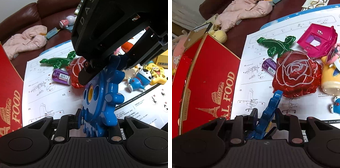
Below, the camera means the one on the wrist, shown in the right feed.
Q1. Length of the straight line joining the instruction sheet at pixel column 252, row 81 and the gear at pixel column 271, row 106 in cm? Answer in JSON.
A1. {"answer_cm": 25.6}

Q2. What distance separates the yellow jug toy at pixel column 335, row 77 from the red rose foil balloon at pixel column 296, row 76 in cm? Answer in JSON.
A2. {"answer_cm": 8.6}

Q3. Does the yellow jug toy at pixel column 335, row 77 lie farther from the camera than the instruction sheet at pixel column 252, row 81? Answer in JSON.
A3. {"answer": false}

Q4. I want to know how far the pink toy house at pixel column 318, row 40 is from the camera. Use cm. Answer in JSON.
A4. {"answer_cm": 26.7}

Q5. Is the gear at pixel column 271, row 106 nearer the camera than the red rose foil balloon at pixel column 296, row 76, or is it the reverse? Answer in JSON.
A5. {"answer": "gear"}

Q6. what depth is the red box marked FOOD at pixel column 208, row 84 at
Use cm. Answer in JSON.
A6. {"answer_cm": 31.7}

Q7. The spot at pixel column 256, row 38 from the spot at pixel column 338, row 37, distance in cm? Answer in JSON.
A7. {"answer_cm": 35.6}

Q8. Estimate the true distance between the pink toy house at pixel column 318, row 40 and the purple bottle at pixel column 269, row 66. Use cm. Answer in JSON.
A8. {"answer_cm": 18.3}

